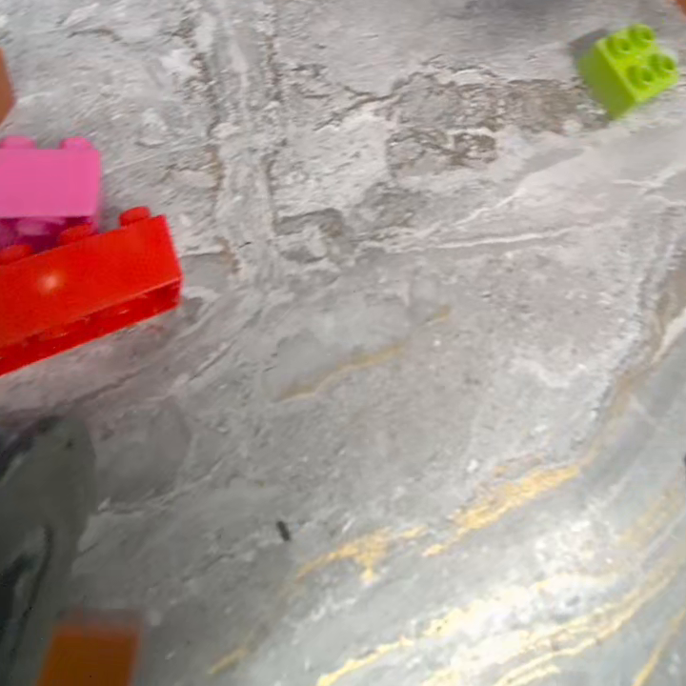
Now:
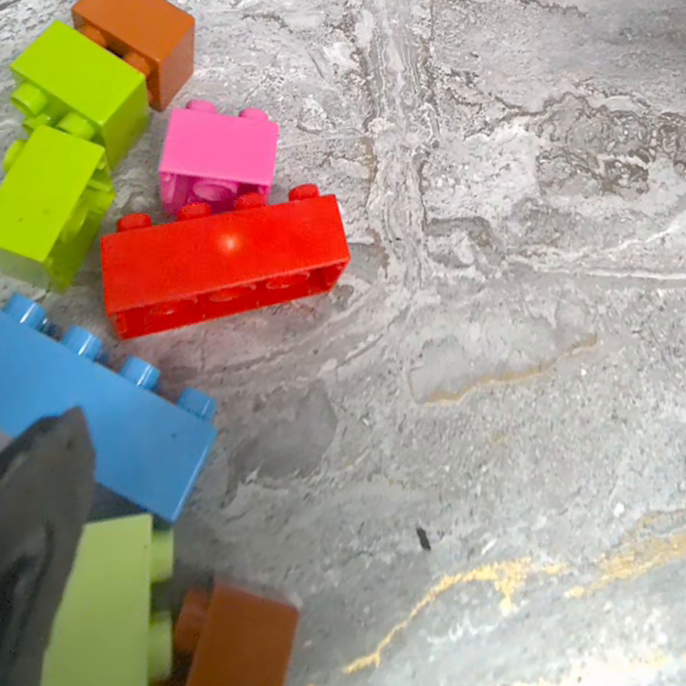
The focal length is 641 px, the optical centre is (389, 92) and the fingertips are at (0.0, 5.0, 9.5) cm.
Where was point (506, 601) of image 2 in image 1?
[367, 572]
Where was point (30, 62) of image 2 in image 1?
out of view
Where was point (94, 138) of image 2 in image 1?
out of view
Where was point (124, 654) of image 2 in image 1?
out of view
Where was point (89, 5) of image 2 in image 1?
out of view
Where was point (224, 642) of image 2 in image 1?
[66, 675]
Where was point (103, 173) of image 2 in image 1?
out of view
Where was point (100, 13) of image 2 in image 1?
out of view
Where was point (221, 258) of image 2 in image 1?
[43, 299]
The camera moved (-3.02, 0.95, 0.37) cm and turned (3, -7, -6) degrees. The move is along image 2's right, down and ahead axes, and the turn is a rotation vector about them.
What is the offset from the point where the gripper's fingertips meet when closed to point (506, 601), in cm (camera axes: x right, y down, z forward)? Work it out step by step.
Match in image 1: (367, 572)
Lens distortion: small
Corrected for the turn = (367, 572) rotated by (-3, 7, 6) degrees = (392, 625)
Disparity in x = 392 - 506 = -114 px
Pixels from centre = 392 - 389 = 3 px
Depth = (focal length * move right - pixels from centre * move ahead) / disparity = (641 * (-3.02) - 3 * 0.37) / (-114) = (-1935.82 - 1.11) / (-114) = -1936.93 / (-114) = 17.0 cm
Right of the camera: about 3.1 cm
Down from the camera: about 12.7 cm
From the fingertips = (right, down, depth) - fingertips = (3.1, 12.7, 17.0) - (0.0, 5.0, 9.5) = (3.1, 7.7, 7.5) cm
If I closed now, would that point be between the fingertips? no
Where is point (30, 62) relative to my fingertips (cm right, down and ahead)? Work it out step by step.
Match in image 1: out of view, so can't triangulate
Estimated depth: about 18.3 cm
Right of the camera = (x - centre x) * depth / focal length = (30 - 389) * 18.3 / 641 = -10.2 cm
Down from the camera = (y - centre y) * depth / focal length = (62 - 92) * 18.3 / 641 = -0.9 cm
From the fingertips = (right, down, depth) - fingertips = (-10.2, -0.9, 18.3) - (0.0, 5.0, 9.5) = (-10.2, -5.9, 8.8) cm
If I closed now, would that point be between the fingertips? no
